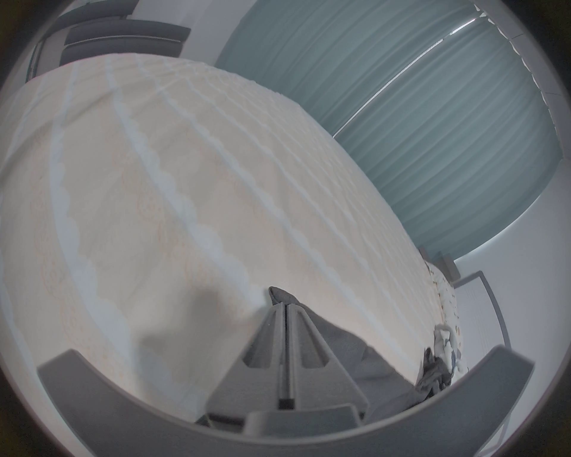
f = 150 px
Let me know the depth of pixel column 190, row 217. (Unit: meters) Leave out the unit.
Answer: 0.098
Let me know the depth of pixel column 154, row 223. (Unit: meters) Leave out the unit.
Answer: 0.079
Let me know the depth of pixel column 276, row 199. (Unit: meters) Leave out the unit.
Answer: 0.166
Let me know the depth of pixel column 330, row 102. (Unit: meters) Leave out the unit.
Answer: 1.003
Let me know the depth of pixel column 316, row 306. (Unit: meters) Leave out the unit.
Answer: 0.122
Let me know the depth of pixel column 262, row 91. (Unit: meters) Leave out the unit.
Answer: 0.478
